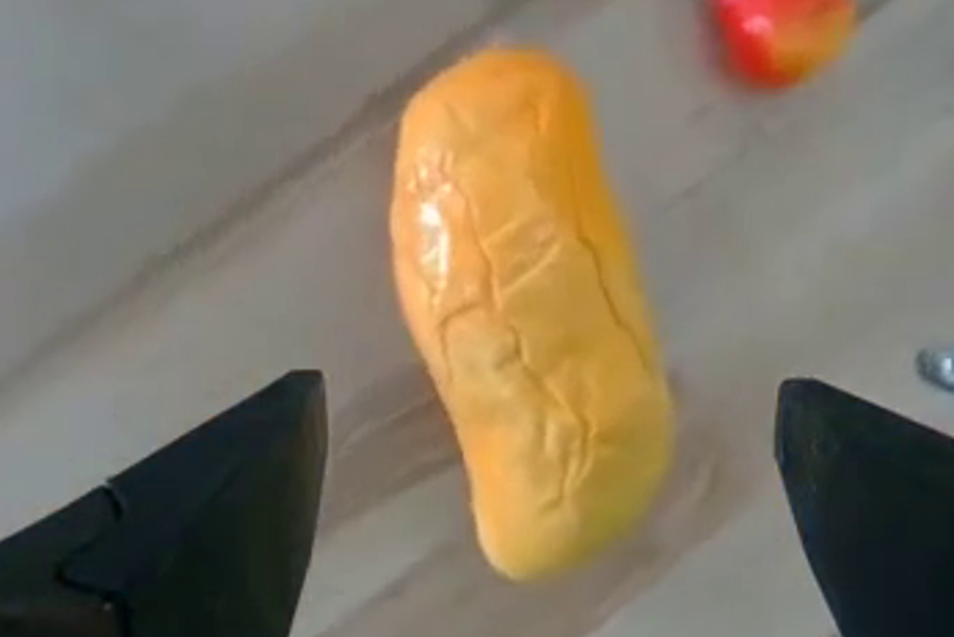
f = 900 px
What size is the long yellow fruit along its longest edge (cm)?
About 11.2 centimeters.
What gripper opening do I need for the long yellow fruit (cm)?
About 5.1 centimeters.
